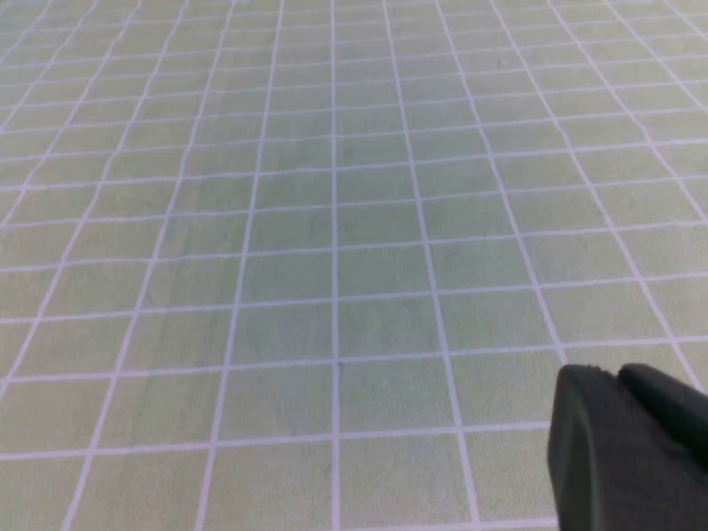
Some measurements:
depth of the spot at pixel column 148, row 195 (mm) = 417
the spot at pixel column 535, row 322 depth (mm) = 312
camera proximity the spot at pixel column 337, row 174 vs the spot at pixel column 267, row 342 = spot at pixel column 267, row 342
